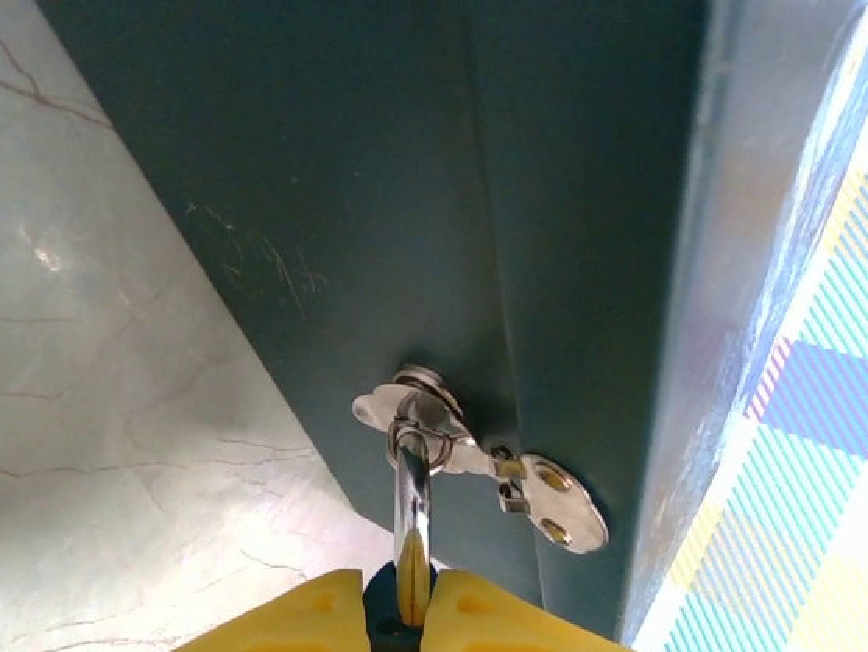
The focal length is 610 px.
- the hasp near x=440, y=437 left/right from fingers (centimeters; count right as positive): +0.6
- the hasp near x=440, y=437 ahead of fingertips along the tool axis (centimeters): 0.7
- Wrist camera up/down from the gripper axis toward the hasp near x=440, y=437: up
